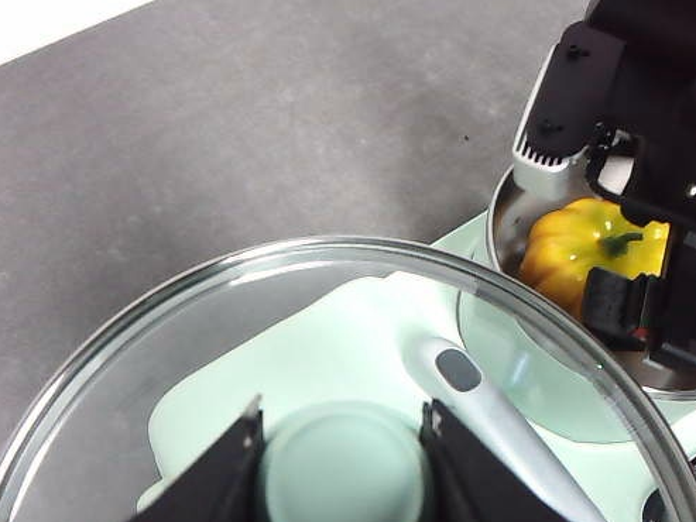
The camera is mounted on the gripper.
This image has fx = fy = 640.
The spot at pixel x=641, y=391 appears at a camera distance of 15.3cm.
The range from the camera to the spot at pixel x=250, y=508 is 10.3cm.
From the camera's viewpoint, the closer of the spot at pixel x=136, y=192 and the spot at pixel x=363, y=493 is the spot at pixel x=363, y=493.
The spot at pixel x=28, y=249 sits 47.1cm from the camera.
